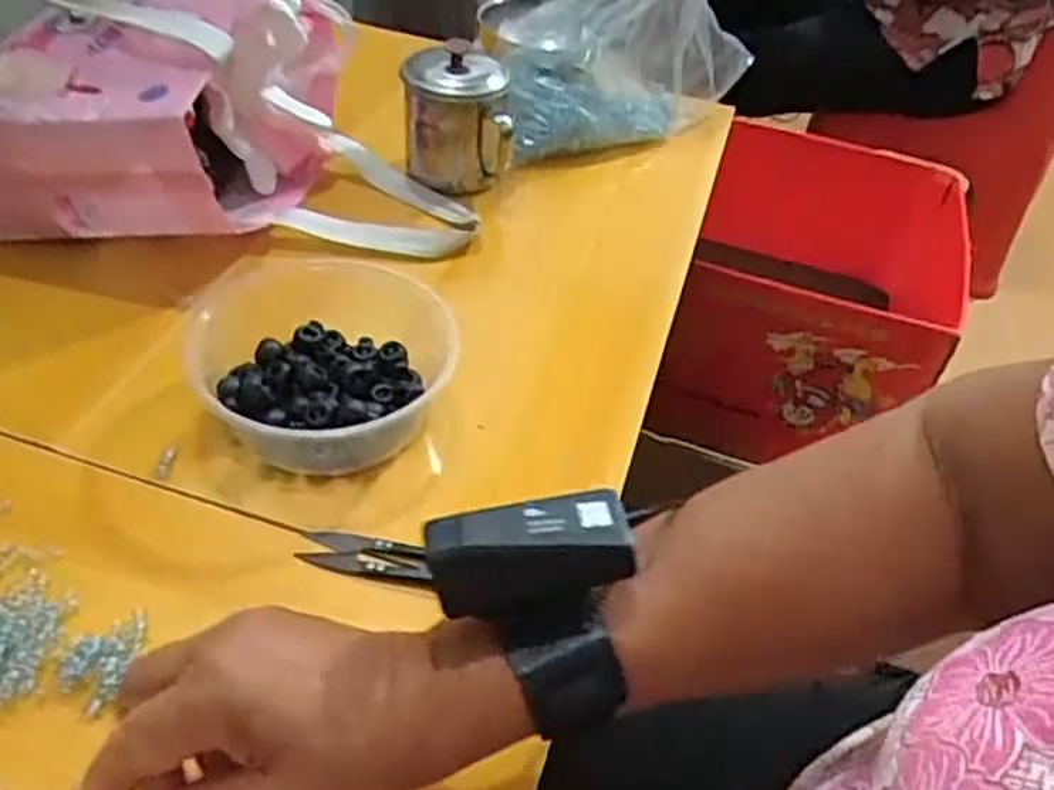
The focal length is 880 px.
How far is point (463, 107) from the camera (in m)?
0.639
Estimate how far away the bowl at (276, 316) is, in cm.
49.5
